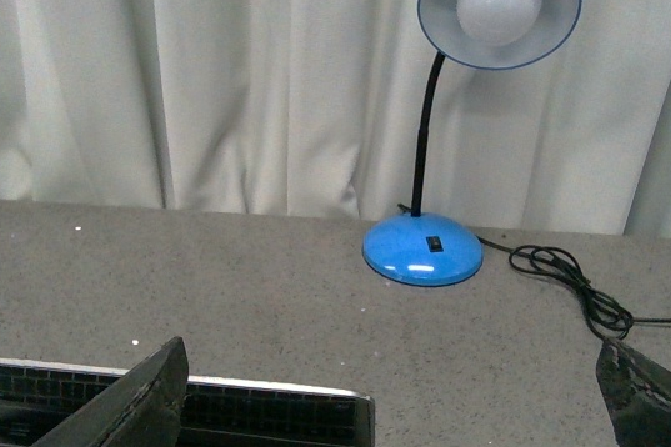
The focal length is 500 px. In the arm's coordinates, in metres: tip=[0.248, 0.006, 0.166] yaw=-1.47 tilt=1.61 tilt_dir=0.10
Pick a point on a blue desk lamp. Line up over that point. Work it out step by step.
Blue desk lamp: pixel (500, 0)
Spot straight below the gripper: below the image
Offset right in the image ≈ 0.106 m
Offset up in the image ≈ 0.322 m
Image right, in the arm's axes = (cos(yaw), sin(yaw)) = (cos(-1.47), sin(-1.47)) = (0.101, -0.995)
Image up, in the arm's axes = (-sin(yaw), cos(yaw)) = (0.995, 0.101)
Move = offset right · image right + offset up · image up = 0.106 · (0.101, -0.995) + 0.322 · (0.995, 0.101) = (0.331, -0.073) m
Target = tip + move = (0.248, 0.006) + (0.331, -0.073) = (0.579, -0.067) m
Length of the move = √(0.331² + (-0.073)²) = 0.339 m
Lined up already (within 0.02 m)? 0.339 ≥ 0.02, so no
